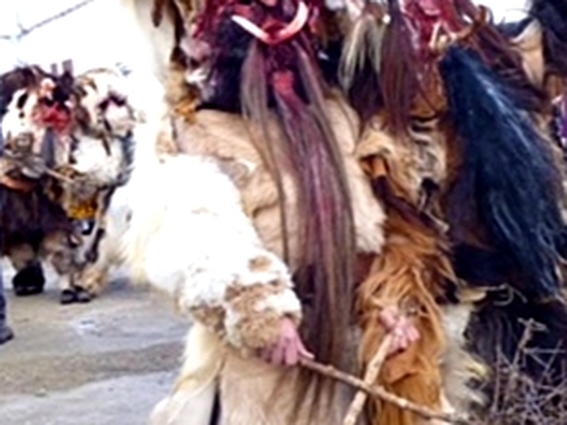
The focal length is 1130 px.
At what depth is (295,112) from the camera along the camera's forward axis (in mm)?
2598

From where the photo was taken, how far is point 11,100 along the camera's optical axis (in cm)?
982

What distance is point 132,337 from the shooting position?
25.7ft

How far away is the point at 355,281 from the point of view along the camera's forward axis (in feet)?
8.55

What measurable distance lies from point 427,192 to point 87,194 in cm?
658

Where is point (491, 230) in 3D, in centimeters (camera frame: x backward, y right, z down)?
(-270, 50, 4)

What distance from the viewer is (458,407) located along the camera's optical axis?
105 inches

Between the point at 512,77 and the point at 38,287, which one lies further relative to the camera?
the point at 38,287

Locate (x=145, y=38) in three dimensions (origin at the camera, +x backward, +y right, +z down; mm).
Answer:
(-2763, -314, -403)

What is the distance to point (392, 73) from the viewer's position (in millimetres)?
2633

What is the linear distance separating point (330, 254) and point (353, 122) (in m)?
0.34

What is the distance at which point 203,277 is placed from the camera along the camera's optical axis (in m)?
2.43

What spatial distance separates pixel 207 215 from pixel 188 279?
0.47 feet

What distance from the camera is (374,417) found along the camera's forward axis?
2569mm

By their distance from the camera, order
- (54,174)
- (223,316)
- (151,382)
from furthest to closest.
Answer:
(54,174), (151,382), (223,316)

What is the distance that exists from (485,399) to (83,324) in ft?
19.9

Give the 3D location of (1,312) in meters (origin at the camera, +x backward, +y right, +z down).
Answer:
(-7.88, -1.86, 0.68)

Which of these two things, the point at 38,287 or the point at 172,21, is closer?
the point at 172,21

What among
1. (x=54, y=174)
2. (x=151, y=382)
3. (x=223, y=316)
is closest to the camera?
(x=223, y=316)

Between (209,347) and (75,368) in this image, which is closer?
(209,347)

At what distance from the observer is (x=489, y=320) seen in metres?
2.76

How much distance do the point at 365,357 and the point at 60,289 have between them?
24.8ft

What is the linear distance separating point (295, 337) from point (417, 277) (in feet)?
1.17
